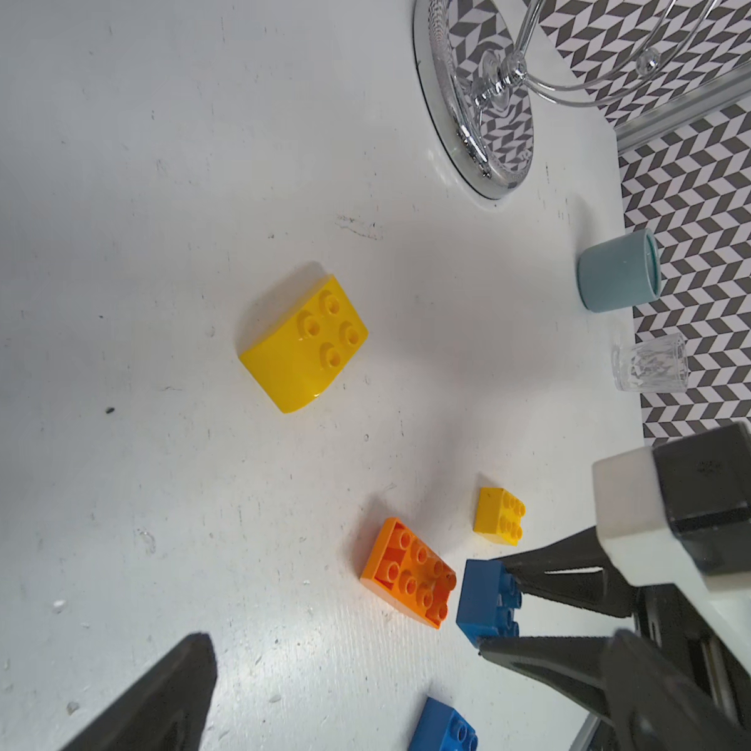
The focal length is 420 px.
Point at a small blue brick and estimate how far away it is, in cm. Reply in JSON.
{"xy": [491, 598], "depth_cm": 21.4}
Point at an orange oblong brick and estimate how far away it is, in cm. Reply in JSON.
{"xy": [412, 580], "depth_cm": 22.6}
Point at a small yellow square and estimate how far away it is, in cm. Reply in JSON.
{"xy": [499, 509], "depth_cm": 29.9}
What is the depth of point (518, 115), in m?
0.356
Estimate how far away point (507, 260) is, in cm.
37.7
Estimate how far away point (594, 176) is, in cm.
58.7
